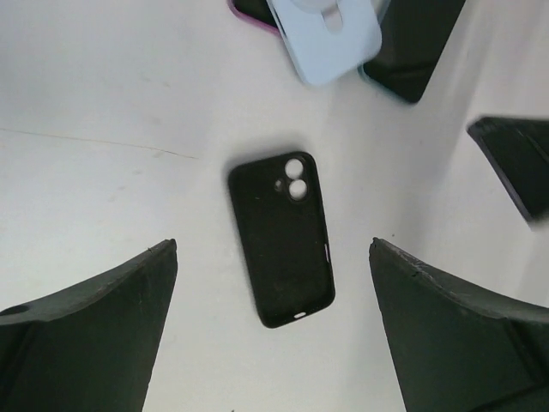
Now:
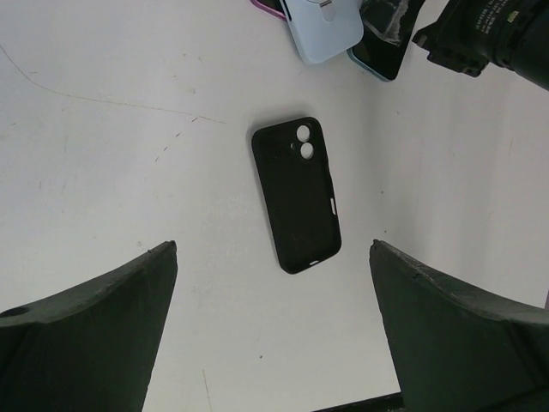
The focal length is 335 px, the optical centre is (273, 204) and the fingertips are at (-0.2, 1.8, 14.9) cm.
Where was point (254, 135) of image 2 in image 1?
[232, 172]
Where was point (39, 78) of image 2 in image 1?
out of view
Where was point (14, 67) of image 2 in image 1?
out of view
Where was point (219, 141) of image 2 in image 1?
[187, 178]
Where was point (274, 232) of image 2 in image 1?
[253, 279]
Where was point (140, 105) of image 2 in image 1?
[90, 139]
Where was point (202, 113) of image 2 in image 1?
[168, 147]
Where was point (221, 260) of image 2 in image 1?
[188, 309]
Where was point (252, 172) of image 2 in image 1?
[228, 214]
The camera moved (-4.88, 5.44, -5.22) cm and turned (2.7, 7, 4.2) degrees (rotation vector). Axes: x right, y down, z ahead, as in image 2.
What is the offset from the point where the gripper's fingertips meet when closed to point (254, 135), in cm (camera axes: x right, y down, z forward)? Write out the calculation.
In image 1: (232, 172)
Lens distortion: small
Corrected for the turn = (232, 172) rotated by (-2.7, -7, -4.2) degrees = (188, 192)
Disparity in x = 188 - 254 = -66 px
Pixels from centre = 188 - 273 = -85 px
Depth = (focal length * move right - pixels from centre * move ahead) / disparity = (335 * (-4.88) - (-85) * (-5.22)) / (-66) = (-1634.8 - 443.7) / (-66) = -2078.5 / (-66) = 31.5 cm
Right of the camera = (x - centre x) * depth / focal length = (254 - 273) * 31.5 / 335 = -1.8 cm
Down from the camera = (y - centre y) * depth / focal length = (135 - 204) * 31.5 / 335 = -6.5 cm
From the fingertips = (right, down, depth) - fingertips = (-1.8, -6.5, 31.5) - (-0.2, 1.8, 14.9) = (-1.6, -8.3, 16.6) cm
Between the fingers? no
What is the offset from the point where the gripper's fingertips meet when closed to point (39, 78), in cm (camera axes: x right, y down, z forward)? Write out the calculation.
In image 1: out of view, so can't triangulate
Estimated depth: about 23.3 cm
Right of the camera = (x - centre x) * depth / focal length = (39 - 273) * 23.3 / 335 = -16.3 cm
Down from the camera = (y - centre y) * depth / focal length = (78 - 204) * 23.3 / 335 = -8.8 cm
From the fingertips = (right, down, depth) - fingertips = (-16.3, -8.8, 23.3) - (-0.2, 1.8, 14.9) = (-16.1, -10.6, 8.4) cm
Between the fingers? no
